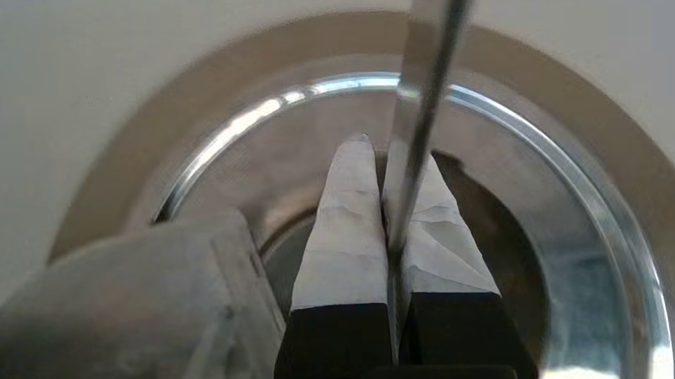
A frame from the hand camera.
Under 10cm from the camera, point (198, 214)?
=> nope
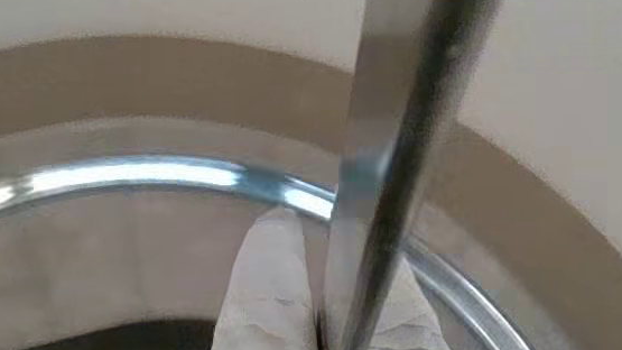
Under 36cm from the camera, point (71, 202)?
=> yep
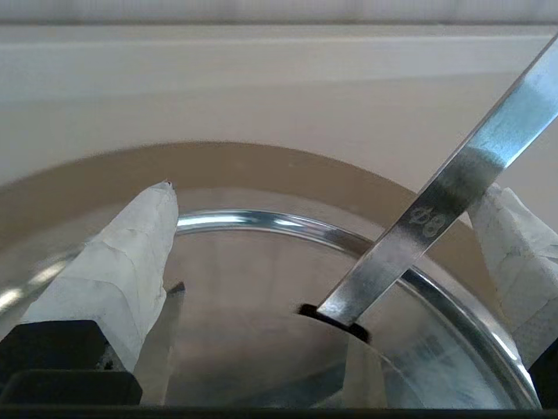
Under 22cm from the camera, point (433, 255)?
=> yep
